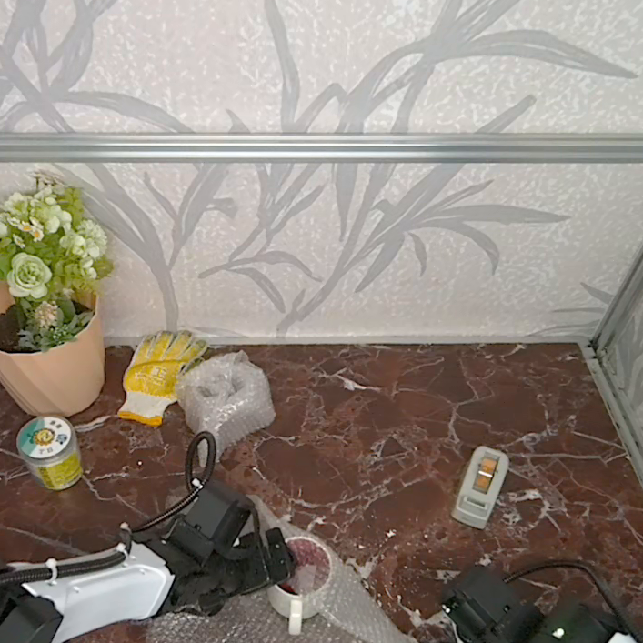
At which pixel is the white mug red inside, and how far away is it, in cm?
(298, 596), 83.4 cm
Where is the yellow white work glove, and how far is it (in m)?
(158, 361), 1.196 m
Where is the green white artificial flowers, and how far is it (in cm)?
(36, 240), 95.1 cm
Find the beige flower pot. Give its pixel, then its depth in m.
(59, 380), 1.017 m
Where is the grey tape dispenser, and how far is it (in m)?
(475, 499), 0.983 m
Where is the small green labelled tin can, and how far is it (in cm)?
(51, 450), 97.8 cm
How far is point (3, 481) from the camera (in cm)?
104.4
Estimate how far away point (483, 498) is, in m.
0.99
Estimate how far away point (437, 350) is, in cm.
122.7
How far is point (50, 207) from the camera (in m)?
0.97
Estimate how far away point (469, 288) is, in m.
1.20
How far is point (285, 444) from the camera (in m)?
1.09
